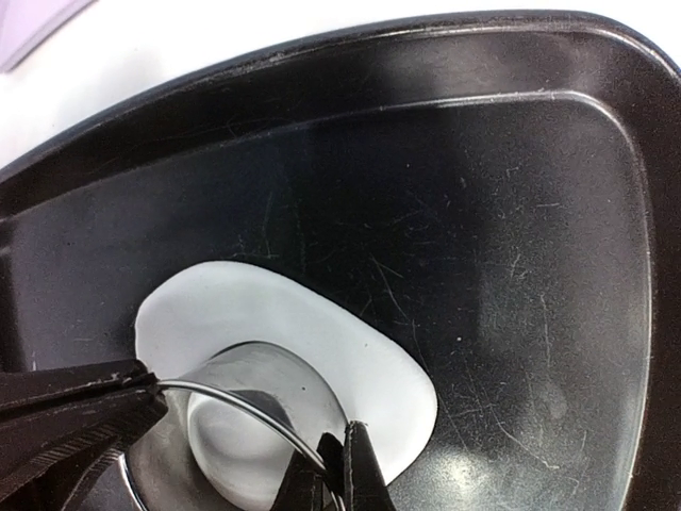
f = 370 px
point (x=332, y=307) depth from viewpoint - 10.2 centimetres
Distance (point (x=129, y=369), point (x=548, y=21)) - 13.6 centimetres
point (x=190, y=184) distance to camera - 11.5 centimetres
